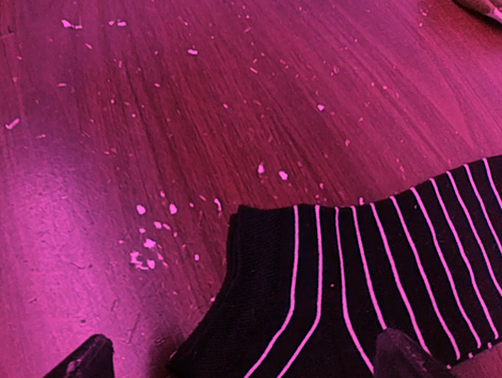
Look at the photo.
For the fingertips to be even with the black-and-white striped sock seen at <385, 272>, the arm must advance 40 millimeters.
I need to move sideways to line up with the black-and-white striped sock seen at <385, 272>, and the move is 55 millimeters right.
